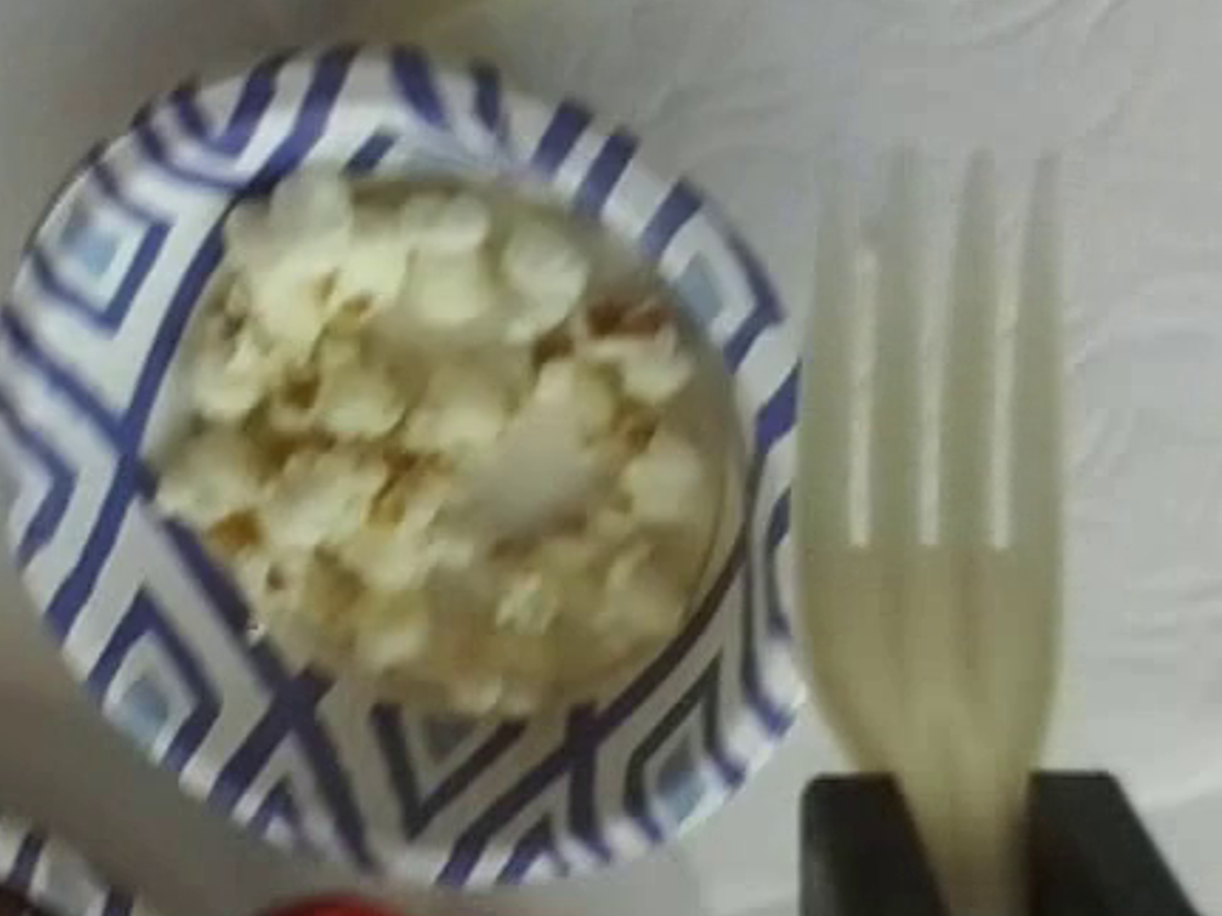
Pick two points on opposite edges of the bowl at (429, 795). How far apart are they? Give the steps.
Physical size: about 14.4 cm
Edge pixels: (385, 48), (399, 876)
Size in the image = sqrt((399 - 385)^2 + (876 - 48)^2) = 828 px
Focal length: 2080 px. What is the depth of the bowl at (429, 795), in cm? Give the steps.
Distance = focal length * physical size / size in the image = 2080 * 14.4 / 828 = 36.2 cm
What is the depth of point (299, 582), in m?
0.381
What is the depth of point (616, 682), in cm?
37.9
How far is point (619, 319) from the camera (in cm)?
34.8
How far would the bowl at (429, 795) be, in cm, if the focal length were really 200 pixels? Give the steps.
Distance = focal length * physical size / size in the image = 200 * 14.4 / 828 = 3.5 cm
